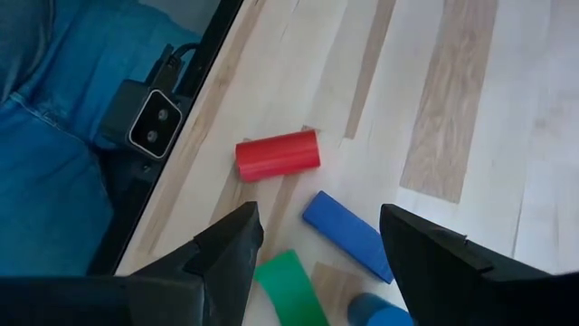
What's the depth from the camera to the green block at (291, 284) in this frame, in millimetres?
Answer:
201 millimetres.
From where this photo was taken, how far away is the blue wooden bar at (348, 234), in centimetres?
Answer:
20.5 centimetres.
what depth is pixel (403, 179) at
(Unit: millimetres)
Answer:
229 millimetres.
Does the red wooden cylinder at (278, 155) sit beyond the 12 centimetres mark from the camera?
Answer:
Yep.
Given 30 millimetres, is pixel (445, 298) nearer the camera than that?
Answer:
Nope.
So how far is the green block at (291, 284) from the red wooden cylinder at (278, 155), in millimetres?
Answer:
90 millimetres.
